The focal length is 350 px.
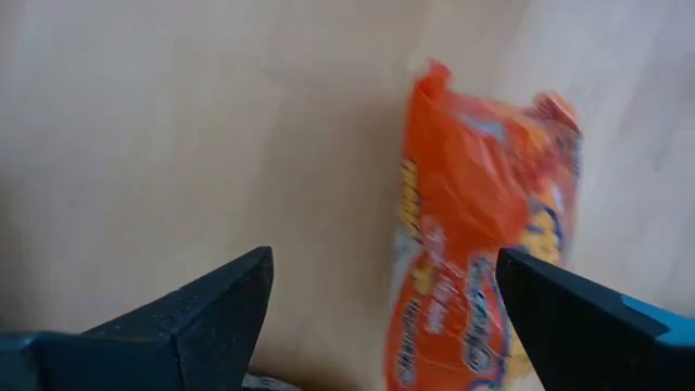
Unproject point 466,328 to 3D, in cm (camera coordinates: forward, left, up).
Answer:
(12.6, -4.2, -4.6)

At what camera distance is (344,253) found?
0.540 feet

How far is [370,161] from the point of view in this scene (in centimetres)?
16.3

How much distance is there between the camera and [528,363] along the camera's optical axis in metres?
0.133

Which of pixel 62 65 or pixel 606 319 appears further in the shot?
pixel 62 65

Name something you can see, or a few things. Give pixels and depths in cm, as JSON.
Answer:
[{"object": "orange noodle packet", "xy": [477, 261], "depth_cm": 12.3}]

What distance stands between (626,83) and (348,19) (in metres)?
0.174

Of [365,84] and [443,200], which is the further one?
[365,84]

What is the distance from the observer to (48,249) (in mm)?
127

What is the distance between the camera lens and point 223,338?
0.248 ft

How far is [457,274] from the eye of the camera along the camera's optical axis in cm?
12.6

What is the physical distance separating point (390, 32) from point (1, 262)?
0.573 feet

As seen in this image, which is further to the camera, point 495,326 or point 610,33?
point 610,33

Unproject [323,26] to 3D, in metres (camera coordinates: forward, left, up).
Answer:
(0.148, 0.012, 0.073)

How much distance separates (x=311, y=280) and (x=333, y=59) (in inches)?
3.88

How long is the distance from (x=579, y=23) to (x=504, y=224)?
0.468 ft

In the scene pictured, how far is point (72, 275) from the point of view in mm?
130

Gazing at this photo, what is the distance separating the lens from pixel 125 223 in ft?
0.438
